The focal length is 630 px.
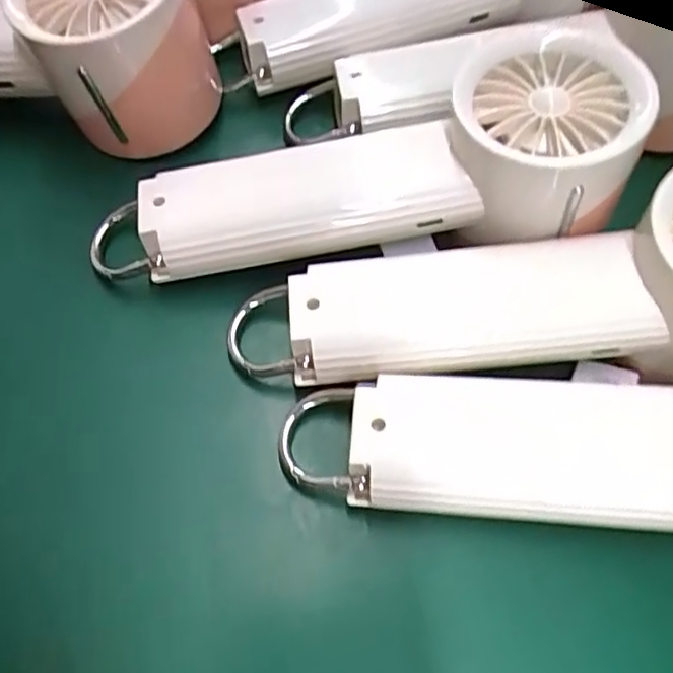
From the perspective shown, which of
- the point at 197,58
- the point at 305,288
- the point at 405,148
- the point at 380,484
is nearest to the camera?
the point at 380,484

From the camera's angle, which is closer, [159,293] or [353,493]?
[353,493]

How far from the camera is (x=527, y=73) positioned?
0.216 m

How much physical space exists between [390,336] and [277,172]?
7.3 cm

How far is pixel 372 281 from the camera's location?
0.679ft

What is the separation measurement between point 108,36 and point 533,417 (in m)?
0.182

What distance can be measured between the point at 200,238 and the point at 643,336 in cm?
14.4

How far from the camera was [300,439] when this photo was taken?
0.697 ft

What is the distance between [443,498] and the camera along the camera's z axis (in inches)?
7.10

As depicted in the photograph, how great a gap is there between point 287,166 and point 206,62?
9.2 centimetres

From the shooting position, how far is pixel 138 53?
0.700 feet

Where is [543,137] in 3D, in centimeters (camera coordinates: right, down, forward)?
(6.6, -6.3, 19.9)

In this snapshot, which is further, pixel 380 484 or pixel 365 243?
pixel 365 243

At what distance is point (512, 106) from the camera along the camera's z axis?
8.07 inches

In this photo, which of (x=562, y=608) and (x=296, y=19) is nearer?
(x=562, y=608)

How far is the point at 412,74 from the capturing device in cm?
26.5

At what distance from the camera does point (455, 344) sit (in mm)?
198

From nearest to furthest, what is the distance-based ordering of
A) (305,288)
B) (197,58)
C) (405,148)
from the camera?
(305,288) → (405,148) → (197,58)

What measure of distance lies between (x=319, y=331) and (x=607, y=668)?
0.145m

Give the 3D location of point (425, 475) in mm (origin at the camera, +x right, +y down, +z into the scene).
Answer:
(25, 39, 179)

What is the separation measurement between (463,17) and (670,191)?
128mm

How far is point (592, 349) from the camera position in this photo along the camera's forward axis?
7.75 inches

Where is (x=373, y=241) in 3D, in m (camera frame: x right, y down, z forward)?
(0.013, -0.034, 0.223)
